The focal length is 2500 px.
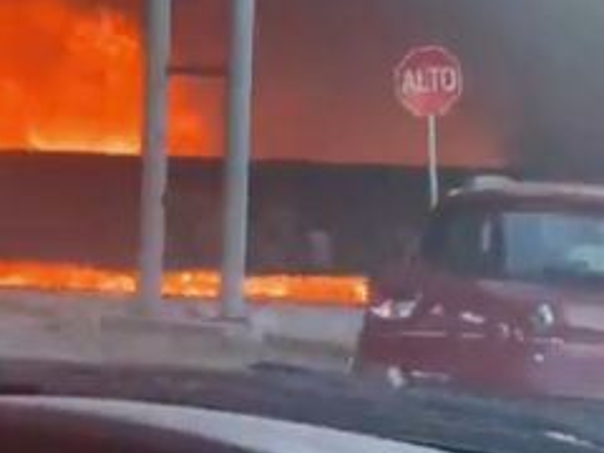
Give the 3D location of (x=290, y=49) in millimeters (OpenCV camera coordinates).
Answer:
(-115, -1807, 25515)

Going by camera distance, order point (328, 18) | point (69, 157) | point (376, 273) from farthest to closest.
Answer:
point (328, 18), point (69, 157), point (376, 273)

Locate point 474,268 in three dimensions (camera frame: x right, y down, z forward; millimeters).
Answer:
(610, 147, 8841)

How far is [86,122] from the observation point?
21.7 m

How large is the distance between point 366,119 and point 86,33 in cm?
278

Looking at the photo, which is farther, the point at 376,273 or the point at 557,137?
the point at 557,137

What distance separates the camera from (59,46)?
2310 cm

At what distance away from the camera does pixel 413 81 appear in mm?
18420

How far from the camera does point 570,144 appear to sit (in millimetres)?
22401

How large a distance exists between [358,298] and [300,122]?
1346 cm

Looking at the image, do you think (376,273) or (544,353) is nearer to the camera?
(544,353)

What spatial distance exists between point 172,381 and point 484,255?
16.9 feet

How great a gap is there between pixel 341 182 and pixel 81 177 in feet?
6.52

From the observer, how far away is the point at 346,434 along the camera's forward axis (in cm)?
328

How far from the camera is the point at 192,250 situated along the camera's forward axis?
13.8 metres

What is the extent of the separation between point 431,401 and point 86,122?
17.9 m

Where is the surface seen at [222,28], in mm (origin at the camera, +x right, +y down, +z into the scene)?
(-469, -1170, 14848)

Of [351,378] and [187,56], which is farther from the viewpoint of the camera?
[187,56]

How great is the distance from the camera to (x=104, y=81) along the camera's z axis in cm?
2291

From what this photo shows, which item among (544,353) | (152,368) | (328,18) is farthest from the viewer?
(328,18)

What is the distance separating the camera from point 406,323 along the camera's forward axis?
342 inches

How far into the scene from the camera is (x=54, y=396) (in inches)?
140

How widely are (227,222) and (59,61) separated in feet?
28.7
